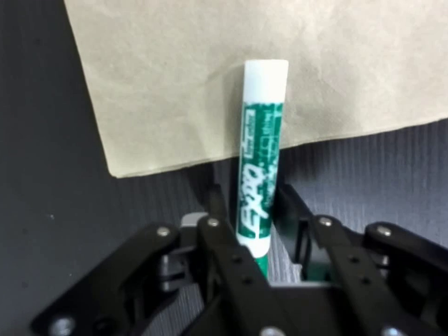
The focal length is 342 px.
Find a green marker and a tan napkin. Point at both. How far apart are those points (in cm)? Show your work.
Green marker: pixel (262, 130), depth: about 14.2 cm
Tan napkin: pixel (163, 108), depth: about 16.1 cm
Difference in the image plane: about 4.4 cm
Depth difference = 16.1 - 14.2 = 1.9 cm
Distance = sqrt(difference in the image plane^2 + depth difference^2) = sqrt(4.4^2 + 1.9^2) = 4.8 cm
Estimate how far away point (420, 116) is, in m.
0.151
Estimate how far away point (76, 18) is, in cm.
15.4
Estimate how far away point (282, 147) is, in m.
0.162
